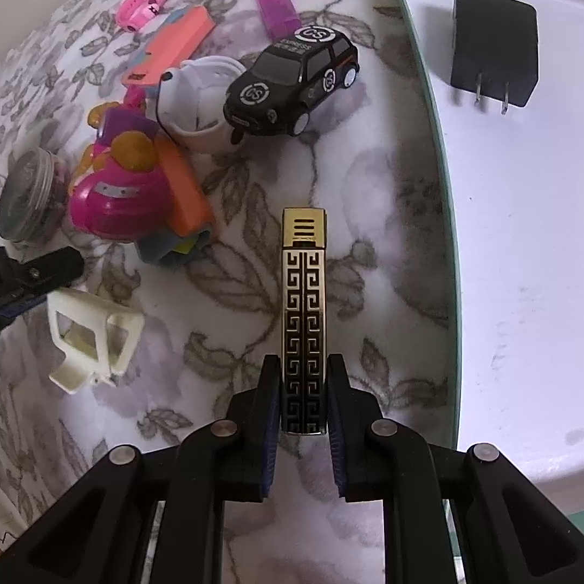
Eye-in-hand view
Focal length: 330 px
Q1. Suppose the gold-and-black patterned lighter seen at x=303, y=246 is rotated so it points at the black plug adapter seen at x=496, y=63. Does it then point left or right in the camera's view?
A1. Right

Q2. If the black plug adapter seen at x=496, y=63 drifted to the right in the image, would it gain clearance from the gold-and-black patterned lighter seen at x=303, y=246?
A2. Yes

